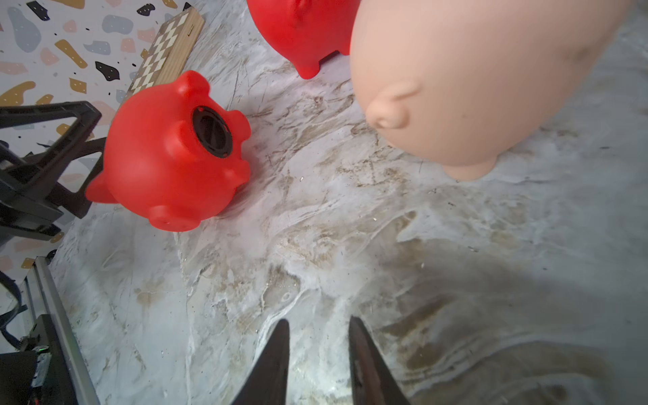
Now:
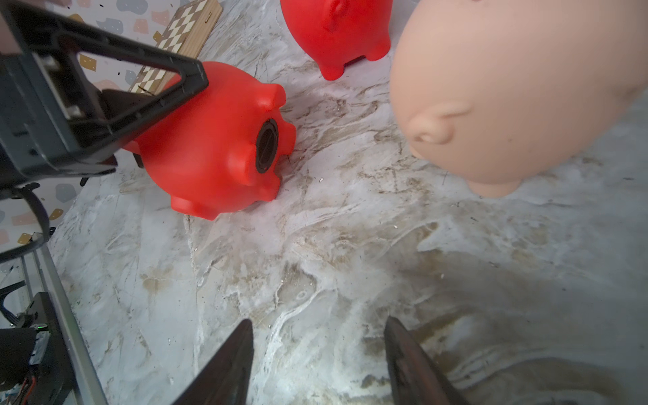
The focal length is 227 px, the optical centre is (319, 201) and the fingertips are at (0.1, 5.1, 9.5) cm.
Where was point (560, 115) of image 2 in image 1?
[511, 83]
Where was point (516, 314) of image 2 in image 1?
[497, 299]
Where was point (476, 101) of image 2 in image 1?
[424, 78]
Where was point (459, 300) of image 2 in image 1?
[440, 289]
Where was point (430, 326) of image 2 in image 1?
[412, 318]
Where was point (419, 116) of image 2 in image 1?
[374, 102]
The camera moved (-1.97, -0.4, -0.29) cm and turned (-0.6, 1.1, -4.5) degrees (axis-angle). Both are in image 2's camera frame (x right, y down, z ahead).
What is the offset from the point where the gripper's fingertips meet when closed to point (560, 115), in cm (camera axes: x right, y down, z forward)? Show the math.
In image 1: (511, 83)
Lens distortion: small
With the camera's turn undone = (511, 83) rotated by (0.6, -1.1, 4.5) degrees = (513, 97)
Shift in x = 513 - 560 = -47 px
Pixels from centre = 513 - 319 = 194 px
Depth = (focal length · move right - pixels from centre · move ahead) / shift = (227 · (-1.97) - 194 · (-0.29)) / (-47) = (-447.19 - (-56.26)) / (-47) = -390.93 / (-47) = 8.3 cm
Right of the camera ≈ 8.8 cm
Down from the camera ≈ -2.9 cm
From the fingertips = (right, down, depth) - fingertips = (8.8, -2.9, 8.3) - (0.1, 5.1, 9.5) = (8.7, -8.0, -1.2) cm
Would closing now pinch that exact spot? no
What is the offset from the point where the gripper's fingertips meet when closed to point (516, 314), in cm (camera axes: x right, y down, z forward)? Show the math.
In image 1: (497, 299)
Lens distortion: small
With the camera's turn undone = (497, 299) rotated by (0.6, -1.1, 4.5) degrees = (481, 308)
Shift in x = 481 - 516 = -35 px
Pixels from centre = 481 - 319 = 162 px
Depth = (focal length · move right - pixels from centre · move ahead) / shift = (227 · (-1.97) - 162 · (-0.29)) / (-35) = (-447.19 - (-46.98)) / (-35) = -400.21 / (-35) = 11.4 cm
Right of the camera ≈ 9.9 cm
Down from the camera ≈ 5.3 cm
From the fingertips = (right, down, depth) - fingertips = (9.9, 5.3, 11.4) - (0.1, 5.1, 9.5) = (9.8, 0.2, 1.9) cm
Would closing now pinch that exact spot? no
